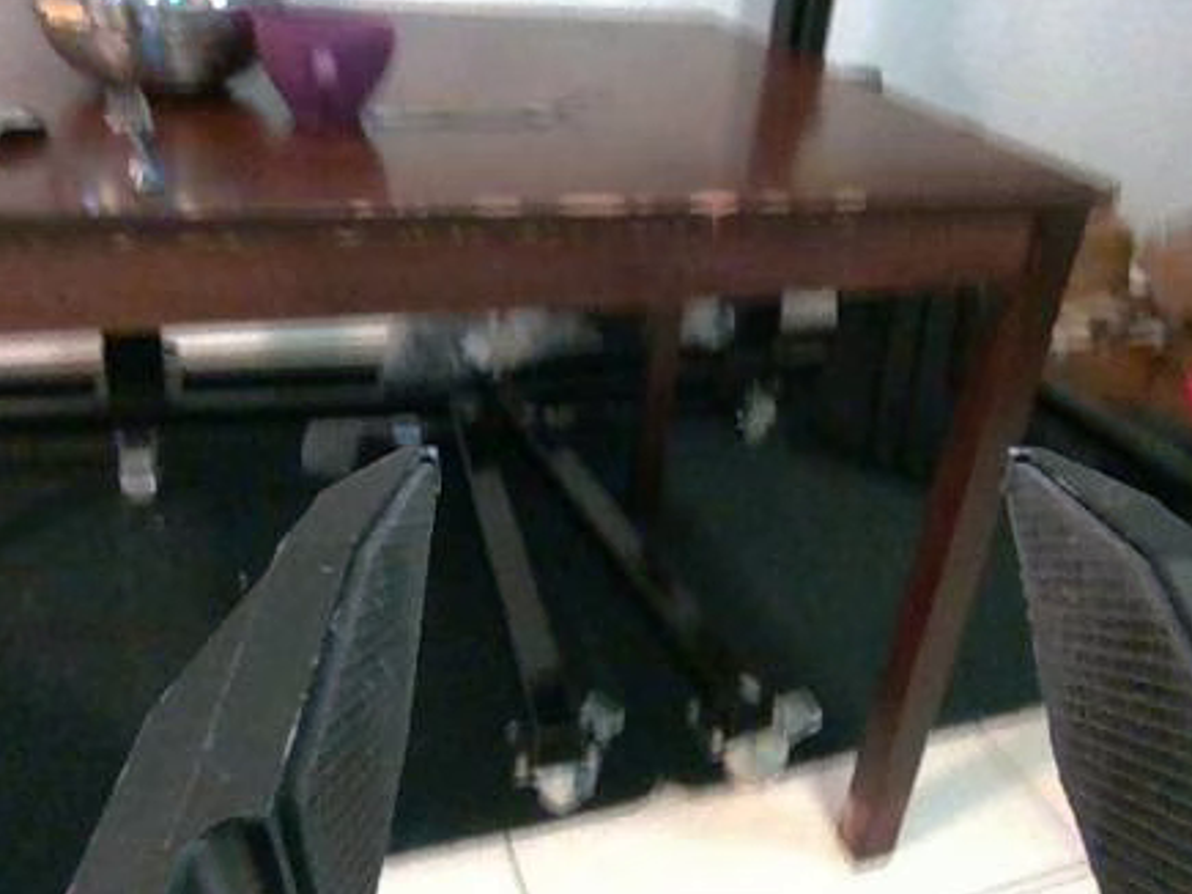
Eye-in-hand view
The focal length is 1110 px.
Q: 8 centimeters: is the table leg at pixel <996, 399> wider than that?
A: no
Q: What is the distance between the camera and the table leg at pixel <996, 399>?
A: It's 75.4 centimeters away.
